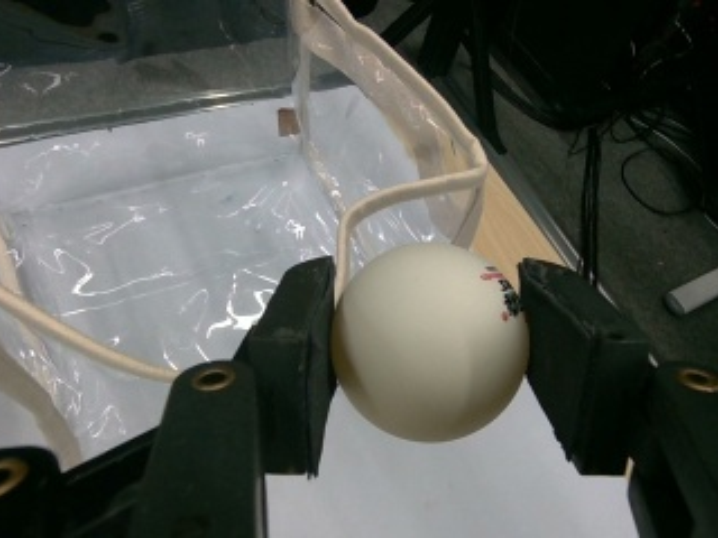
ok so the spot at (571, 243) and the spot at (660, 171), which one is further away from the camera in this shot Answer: the spot at (660, 171)
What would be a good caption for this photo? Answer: A black robot gripper holds a white ball near a clear plastic bag with cream-coloured trim.
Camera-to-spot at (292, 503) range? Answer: ~30.3cm
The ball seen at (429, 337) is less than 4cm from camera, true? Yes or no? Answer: no
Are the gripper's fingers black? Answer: Yes, they are.
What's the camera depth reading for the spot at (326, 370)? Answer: ~9.1cm
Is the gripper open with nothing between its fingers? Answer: No, it's holding something.
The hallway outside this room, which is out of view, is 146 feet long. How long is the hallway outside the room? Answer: 146 feet
